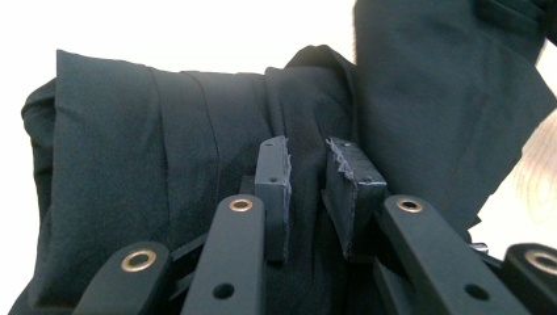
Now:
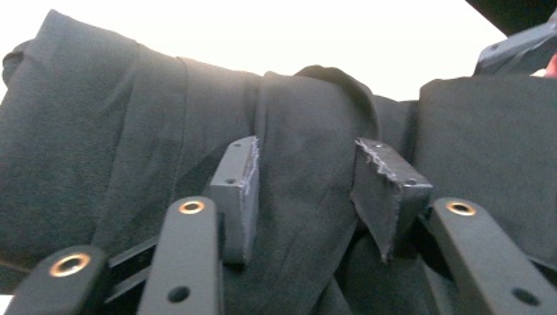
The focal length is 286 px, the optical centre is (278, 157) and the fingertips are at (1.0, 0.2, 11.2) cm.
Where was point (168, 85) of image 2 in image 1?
[190, 105]
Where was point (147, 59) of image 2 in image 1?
[164, 82]
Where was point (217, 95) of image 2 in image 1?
[233, 103]
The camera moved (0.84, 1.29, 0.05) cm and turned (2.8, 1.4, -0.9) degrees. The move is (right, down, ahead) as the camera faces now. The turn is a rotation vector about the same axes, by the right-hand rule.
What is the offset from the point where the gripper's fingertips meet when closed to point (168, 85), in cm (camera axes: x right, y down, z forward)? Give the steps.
Same point in image 1: (190, 105)
Lens distortion: small
Corrected for the turn = (190, 105) rotated by (-2.8, -1.4, 0.9) degrees = (184, 118)
Parallax in y = 118 − 85 = 33 px
Pixels from centre = 118 − 157 = -39 px
Depth = (focal length × move down − pixels from centre × move ahead) / parallax = (286 × 1.29 − (-39) × 0.05) / 33 = (368.94 − (-1.95)) / 33 = 370.89 / 33 = 11.2 cm
Right of the camera = (x − centre x) × depth / focal length = (168 − 278) × 11.2 / 286 = -4.3 cm
Down from the camera = (y − centre y) × depth / focal length = (85 − 157) × 11.2 / 286 = -2.8 cm
From the fingertips = (right, down, depth) − fingertips = (-4.3, -2.8, 11.2) − (1.0, 0.2, 11.2) = (-5.3, -3.0, 0.0) cm
Between the fingers? no
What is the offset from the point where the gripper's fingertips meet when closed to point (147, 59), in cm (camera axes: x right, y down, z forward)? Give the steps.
Same point in image 1: (164, 82)
Lens distortion: small
Corrected for the turn = (164, 82) rotated by (-2.8, -1.4, 0.9) degrees = (158, 94)
Parallax in y = 94 − 59 = 35 px
Pixels from centre = 94 − 157 = -63 px
Depth = (focal length × move down − pixels from centre × move ahead) / parallax = (286 × 1.29 − (-63) × 0.05) / 35 = (368.94 − (-3.15)) / 35 = 372.09 / 35 = 10.6 cm
Right of the camera = (x − centre x) × depth / focal length = (147 − 278) × 10.6 / 286 = -4.9 cm
Down from the camera = (y − centre y) × depth / focal length = (59 − 157) × 10.6 / 286 = -3.6 cm
From the fingertips = (right, down, depth) − fingertips = (-4.9, -3.6, 10.6) − (1.0, 0.2, 11.2) = (-5.9, -3.8, -0.6) cm
Between the fingers? no
